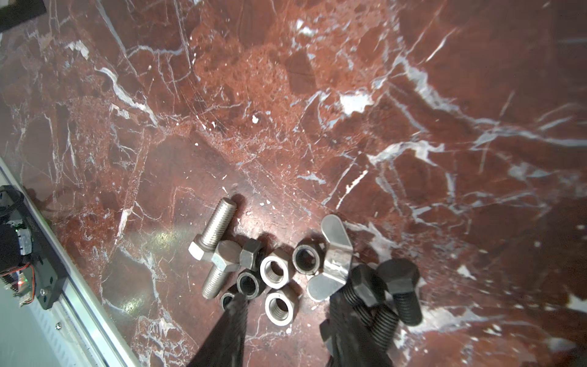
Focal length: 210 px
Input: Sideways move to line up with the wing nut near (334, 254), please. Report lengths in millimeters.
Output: 30 millimetres right
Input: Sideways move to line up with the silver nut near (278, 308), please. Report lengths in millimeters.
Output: 7 millimetres left
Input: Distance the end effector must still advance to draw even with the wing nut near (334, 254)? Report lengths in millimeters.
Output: 41 millimetres
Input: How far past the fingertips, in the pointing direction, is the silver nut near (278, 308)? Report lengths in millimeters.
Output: 44 millimetres
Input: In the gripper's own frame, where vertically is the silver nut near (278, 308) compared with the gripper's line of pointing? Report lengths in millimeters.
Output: 68 millimetres down
